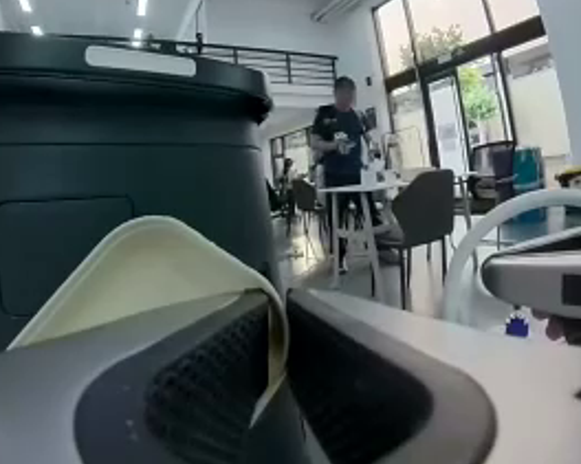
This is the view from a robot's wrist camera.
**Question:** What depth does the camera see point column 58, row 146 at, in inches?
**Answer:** ~12.3 in

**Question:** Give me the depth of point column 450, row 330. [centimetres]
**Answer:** ~8.6 cm

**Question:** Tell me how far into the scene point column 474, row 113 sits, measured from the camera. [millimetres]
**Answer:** ~4518 mm

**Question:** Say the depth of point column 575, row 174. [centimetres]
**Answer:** ~303.6 cm

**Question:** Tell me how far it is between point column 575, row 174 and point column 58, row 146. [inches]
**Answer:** ~171.0 in

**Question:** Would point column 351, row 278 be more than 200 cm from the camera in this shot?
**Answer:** yes

